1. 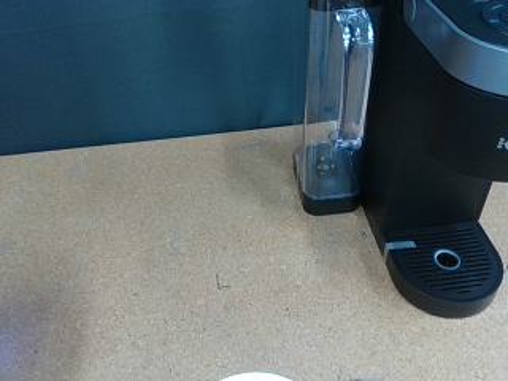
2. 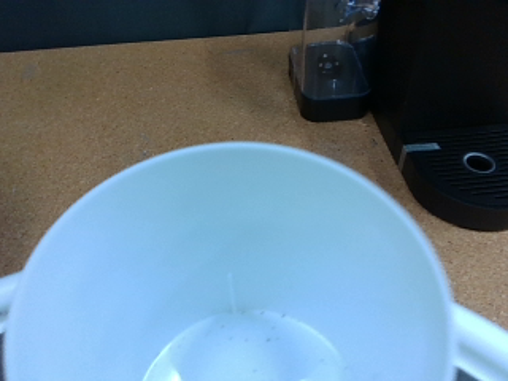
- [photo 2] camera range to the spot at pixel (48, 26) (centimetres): 65
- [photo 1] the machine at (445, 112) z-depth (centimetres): 39
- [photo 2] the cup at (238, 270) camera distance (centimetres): 14
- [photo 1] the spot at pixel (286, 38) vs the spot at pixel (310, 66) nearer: spot at pixel (310, 66)
